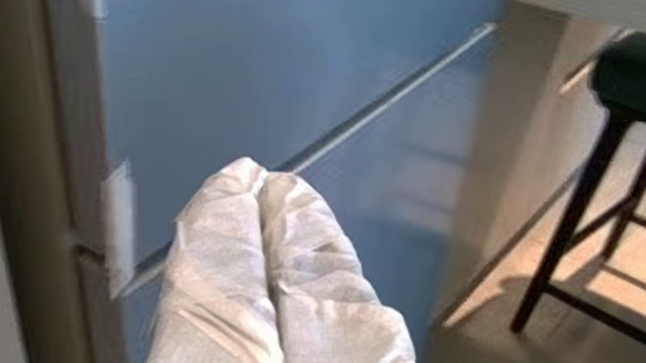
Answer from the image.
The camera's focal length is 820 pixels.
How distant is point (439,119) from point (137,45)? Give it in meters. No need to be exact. 0.53
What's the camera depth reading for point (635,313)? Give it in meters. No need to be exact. 1.82
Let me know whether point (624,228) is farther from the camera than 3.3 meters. No
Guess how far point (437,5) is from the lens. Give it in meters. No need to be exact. 0.84
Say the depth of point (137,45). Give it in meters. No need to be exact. 0.49
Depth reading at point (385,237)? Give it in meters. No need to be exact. 0.96
